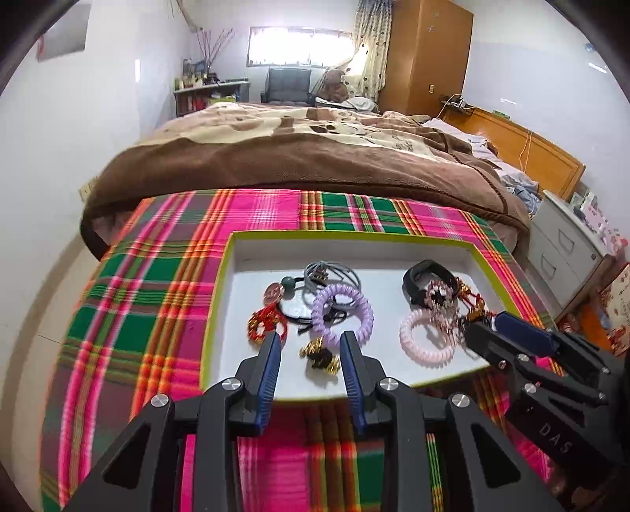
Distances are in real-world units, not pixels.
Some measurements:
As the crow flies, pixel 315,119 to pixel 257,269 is 1182 mm.
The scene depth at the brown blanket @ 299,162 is 623 mm.
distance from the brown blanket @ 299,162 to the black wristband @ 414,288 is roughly 542 mm
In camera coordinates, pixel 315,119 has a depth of 1086 mm.
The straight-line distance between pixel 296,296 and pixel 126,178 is 673 mm.
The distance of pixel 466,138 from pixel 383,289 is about 1743 mm.
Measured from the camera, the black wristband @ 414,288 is 212 mm away.
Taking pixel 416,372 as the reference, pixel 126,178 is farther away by 340 mm.
